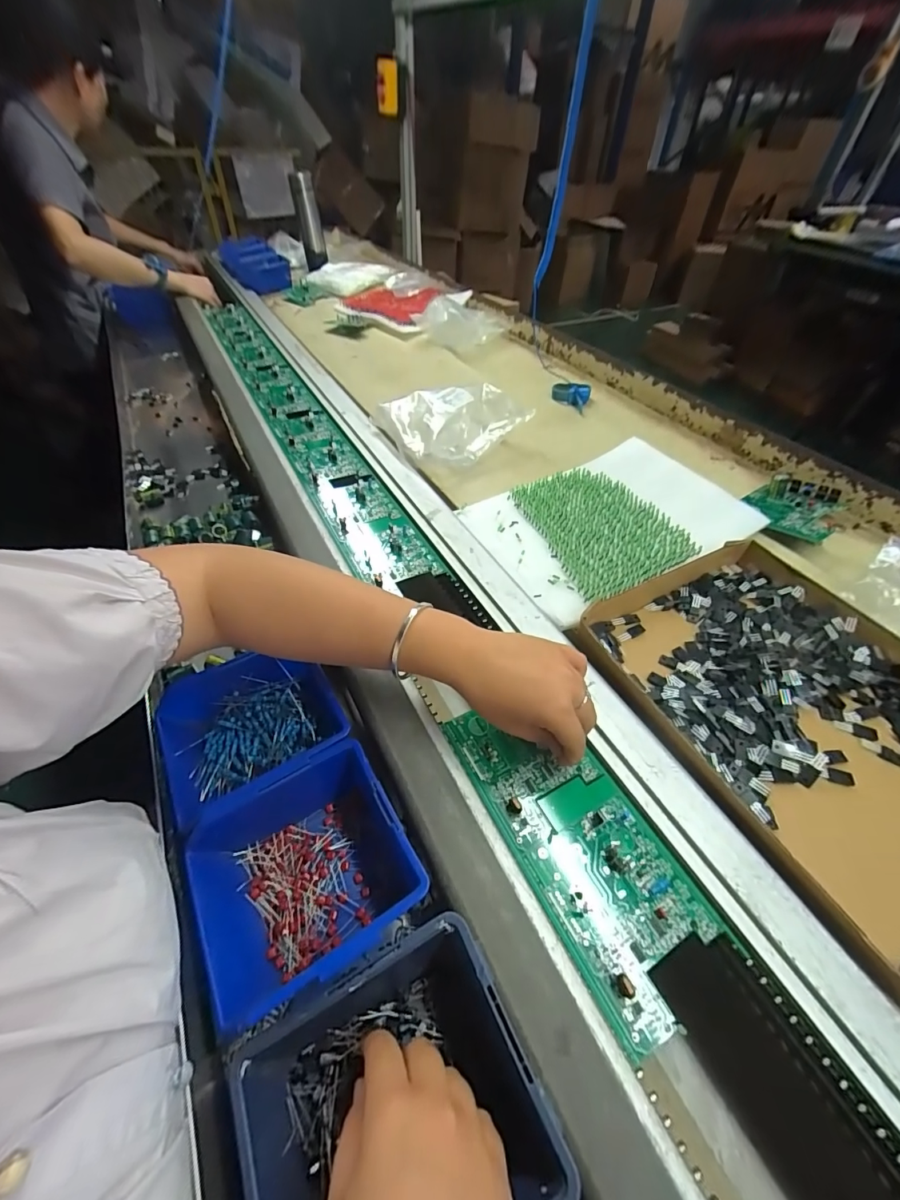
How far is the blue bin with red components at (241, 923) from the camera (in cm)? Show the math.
Edge pixels: (198, 941), (400, 822)
Real span: about 15.8 cm
Apparent span = sqrt((400 - 198)^2 + (941 - 822)^2) = 234 px
Focal length: about 440 px
Distance = focal length * real span / apparent span = 440 * 15.8 / 234 = 29.7 cm
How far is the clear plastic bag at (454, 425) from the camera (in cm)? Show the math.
Edge pixels: (378, 424), (532, 413)
Real span: about 22.4 cm
Apparent span = sqrt((532 - 378)^2 + (424 - 413)^2) = 154 px
Distance = focal length * real span / apparent span = 440 * 22.4 / 154 = 64.0 cm
